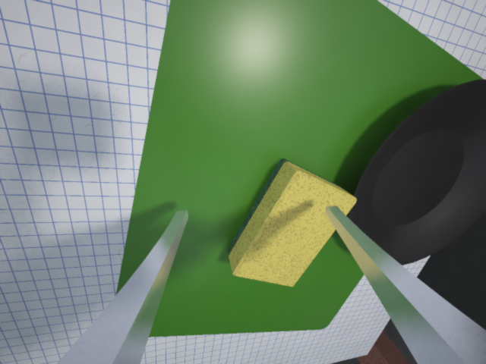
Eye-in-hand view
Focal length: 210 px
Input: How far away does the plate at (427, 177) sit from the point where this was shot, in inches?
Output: I'd say 8.0 inches.
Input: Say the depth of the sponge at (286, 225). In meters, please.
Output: 0.152 meters or so.
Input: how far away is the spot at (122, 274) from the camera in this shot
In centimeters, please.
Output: Approximately 17.0 centimeters.
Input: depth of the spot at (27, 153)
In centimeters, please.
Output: Looks like 12.0 centimeters.
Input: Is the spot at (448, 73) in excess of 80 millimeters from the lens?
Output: Yes
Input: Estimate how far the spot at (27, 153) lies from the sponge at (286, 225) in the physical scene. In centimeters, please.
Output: Approximately 16.5 centimeters.
